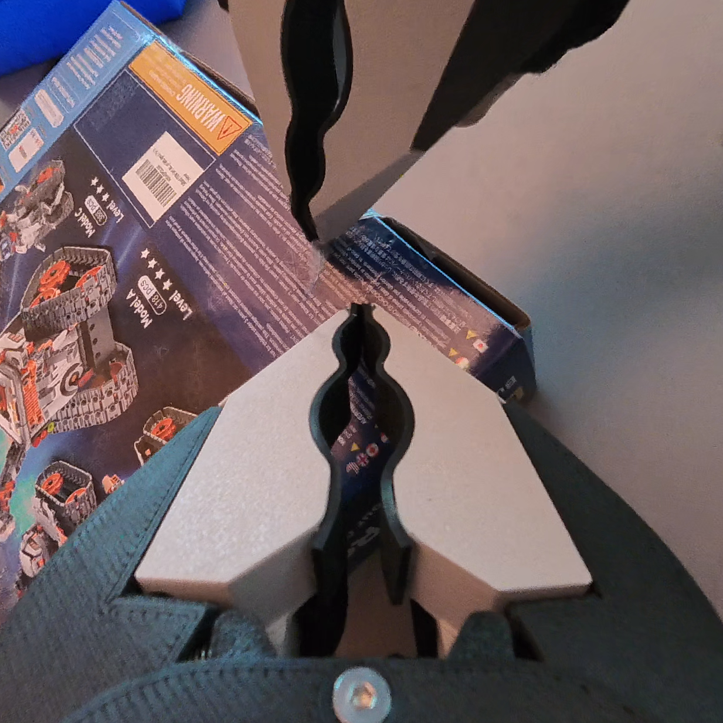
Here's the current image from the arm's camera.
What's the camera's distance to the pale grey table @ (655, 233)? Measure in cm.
17.8 cm
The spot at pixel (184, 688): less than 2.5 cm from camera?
No
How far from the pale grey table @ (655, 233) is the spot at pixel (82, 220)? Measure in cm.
23.8 cm
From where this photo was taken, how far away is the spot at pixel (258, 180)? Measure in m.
0.180 m
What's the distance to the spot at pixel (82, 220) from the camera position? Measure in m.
0.213 m
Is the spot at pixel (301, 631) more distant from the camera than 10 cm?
Yes
